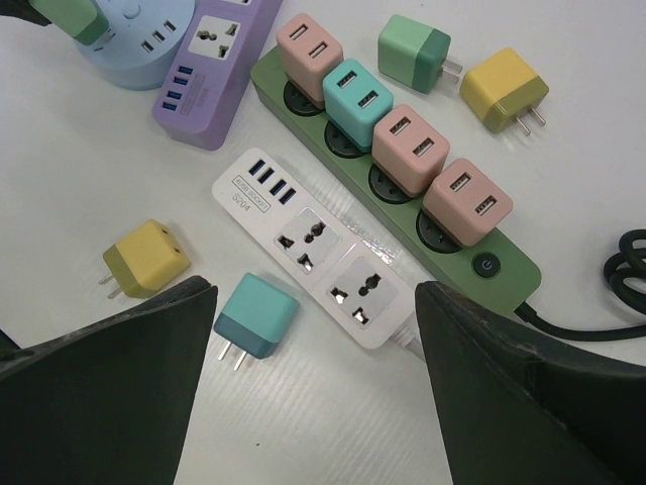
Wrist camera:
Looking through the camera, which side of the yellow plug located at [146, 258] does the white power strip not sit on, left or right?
left
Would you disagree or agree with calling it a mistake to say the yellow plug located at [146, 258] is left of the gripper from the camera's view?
disagree
